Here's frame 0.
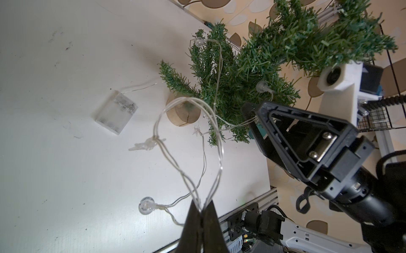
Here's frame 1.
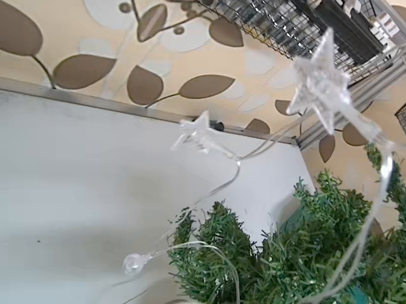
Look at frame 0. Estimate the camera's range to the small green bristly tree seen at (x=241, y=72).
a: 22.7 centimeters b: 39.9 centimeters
a

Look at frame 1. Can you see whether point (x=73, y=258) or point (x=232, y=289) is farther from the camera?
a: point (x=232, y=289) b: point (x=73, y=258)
b

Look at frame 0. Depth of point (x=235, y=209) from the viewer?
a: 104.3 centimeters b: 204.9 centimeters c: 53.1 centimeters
c

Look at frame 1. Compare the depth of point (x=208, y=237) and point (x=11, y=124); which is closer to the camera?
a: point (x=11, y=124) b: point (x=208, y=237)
b

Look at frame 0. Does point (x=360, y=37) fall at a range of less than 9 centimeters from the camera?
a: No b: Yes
a

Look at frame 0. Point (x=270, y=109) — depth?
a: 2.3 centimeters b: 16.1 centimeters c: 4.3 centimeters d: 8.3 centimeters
b

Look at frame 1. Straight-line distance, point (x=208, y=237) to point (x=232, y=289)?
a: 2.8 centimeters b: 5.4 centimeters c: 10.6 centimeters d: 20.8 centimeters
b

